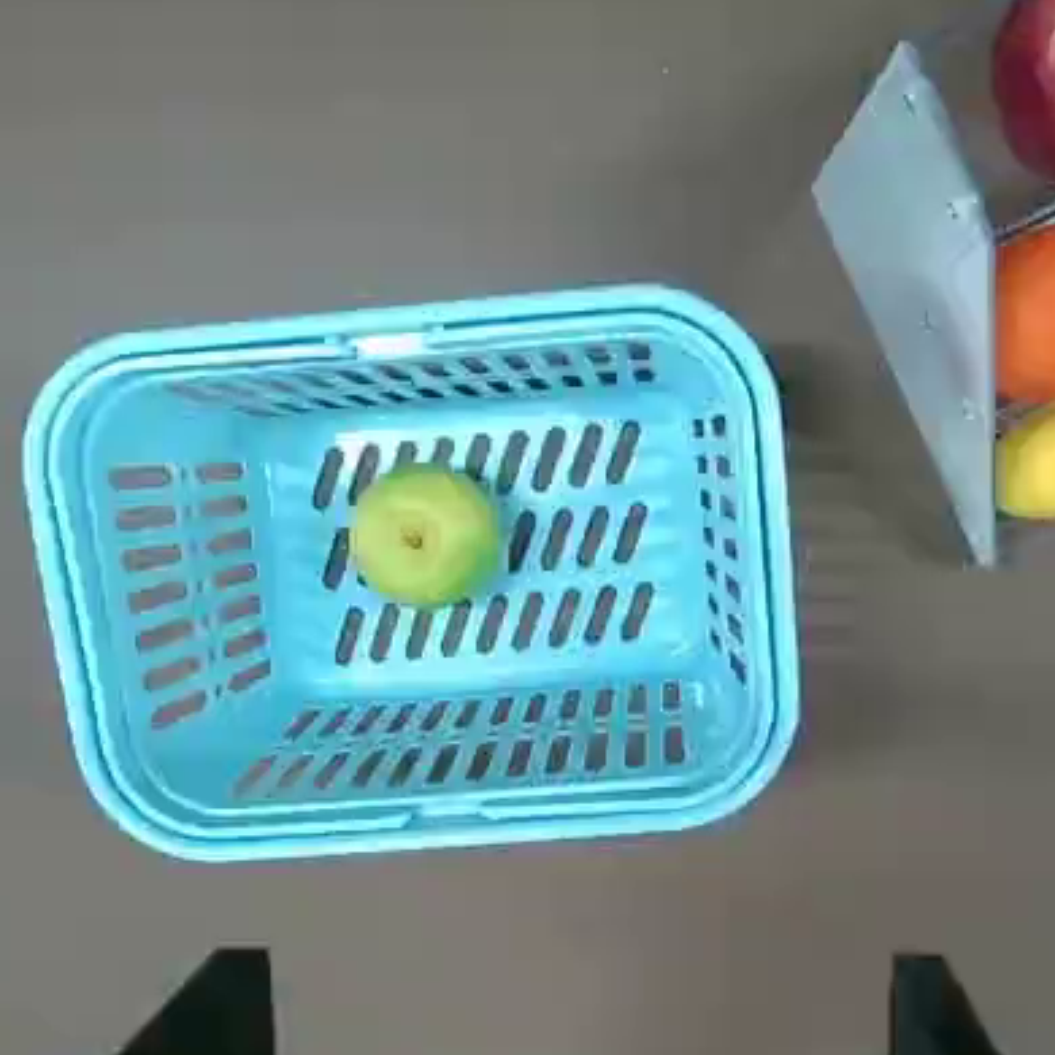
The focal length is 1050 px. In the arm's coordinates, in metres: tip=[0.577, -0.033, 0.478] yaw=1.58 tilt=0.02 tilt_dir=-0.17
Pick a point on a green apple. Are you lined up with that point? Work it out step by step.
Green apple: at (428, 536)
Where the gripper would land: (645, 597)
Error right in the image ≈ -0.113 m
Error up in the image ≈ 0.041 m
Image right, in the arm's axes = (cos(yaw), sin(yaw)) = (cos(1.58), sin(1.58)) = (-0.009, 1.000)
Image up, in the arm's axes = (-sin(yaw), cos(yaw)) = (-1.000, -0.009)
Move = error right × image right + error up × image up = -0.113 × (-0.009, 1.000) + 0.041 × (-1.000, -0.009) = (-0.040, -0.113) m
New position = tip + move = (0.577, -0.033) + (-0.040, -0.113) = (0.537, -0.146) m
Distance to move = √((-0.040)² + (-0.113)²) = 0.120 m
Lined up (within 0.02 m)? 0.120 ≥ 0.02, so no
